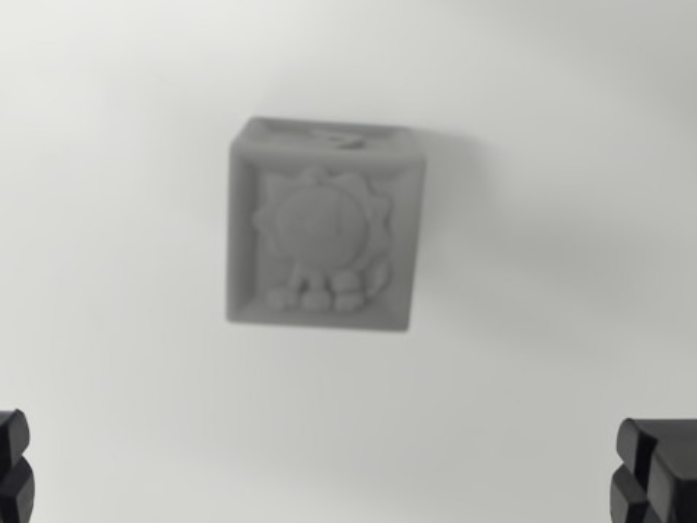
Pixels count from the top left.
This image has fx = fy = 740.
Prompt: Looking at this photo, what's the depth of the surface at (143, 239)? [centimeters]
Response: 26.0

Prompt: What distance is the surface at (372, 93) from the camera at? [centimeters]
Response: 24.6

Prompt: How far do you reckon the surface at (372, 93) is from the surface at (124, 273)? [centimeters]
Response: 10.8

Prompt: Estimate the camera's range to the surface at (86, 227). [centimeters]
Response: 25.9

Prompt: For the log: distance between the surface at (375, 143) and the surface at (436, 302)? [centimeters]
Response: 6.7

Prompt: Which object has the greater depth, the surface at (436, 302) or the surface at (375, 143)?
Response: surface at (436, 302)

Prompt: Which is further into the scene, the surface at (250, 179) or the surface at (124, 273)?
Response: surface at (124, 273)

